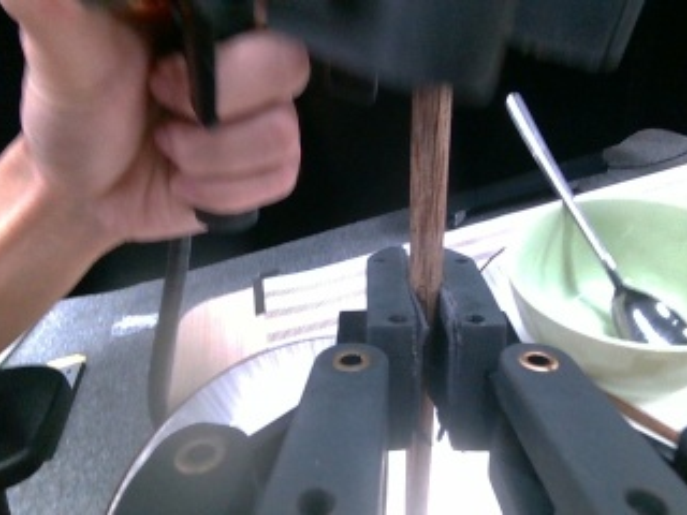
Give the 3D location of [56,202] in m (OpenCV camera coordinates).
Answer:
(-0.109, -0.021, 0.185)

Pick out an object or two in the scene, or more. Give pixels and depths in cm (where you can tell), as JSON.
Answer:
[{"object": "chopstick", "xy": [432, 162], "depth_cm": 8.6}, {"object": "metal spoon", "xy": [565, 183]}, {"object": "green bowl", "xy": [585, 355]}]

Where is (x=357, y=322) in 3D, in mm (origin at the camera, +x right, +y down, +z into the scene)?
(3, 13, 90)

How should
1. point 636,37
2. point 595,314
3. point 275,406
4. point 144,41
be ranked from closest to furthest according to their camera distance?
point 144,41
point 275,406
point 595,314
point 636,37

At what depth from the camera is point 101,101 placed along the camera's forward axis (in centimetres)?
14.5

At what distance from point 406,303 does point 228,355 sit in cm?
27.2

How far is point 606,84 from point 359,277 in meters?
1.362

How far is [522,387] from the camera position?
6.4 cm

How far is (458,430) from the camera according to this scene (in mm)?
79

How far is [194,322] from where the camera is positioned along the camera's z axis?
372 millimetres

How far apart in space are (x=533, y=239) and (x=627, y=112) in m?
1.476

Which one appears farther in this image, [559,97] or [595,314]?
[559,97]

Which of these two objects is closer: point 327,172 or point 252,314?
point 252,314

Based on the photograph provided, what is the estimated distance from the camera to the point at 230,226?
0.184 meters

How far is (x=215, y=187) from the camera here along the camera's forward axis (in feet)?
0.546

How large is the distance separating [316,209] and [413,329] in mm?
1314

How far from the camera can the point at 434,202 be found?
88 millimetres

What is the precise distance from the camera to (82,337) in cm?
143.8
